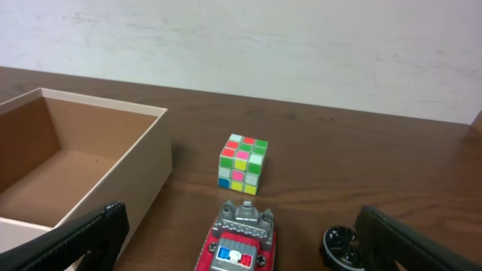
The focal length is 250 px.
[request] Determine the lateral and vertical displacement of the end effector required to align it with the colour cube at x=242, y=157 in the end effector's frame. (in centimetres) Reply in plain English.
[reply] It's 0.3 centimetres right and 8.5 centimetres down.
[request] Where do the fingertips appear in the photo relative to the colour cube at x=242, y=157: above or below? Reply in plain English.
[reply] In the photo, the fingertips are below the colour cube at x=242, y=157.
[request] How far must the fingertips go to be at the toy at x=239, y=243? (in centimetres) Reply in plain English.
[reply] Close to 9.8 centimetres.
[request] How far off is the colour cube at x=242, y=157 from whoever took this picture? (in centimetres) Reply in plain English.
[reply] That's 31.2 centimetres.
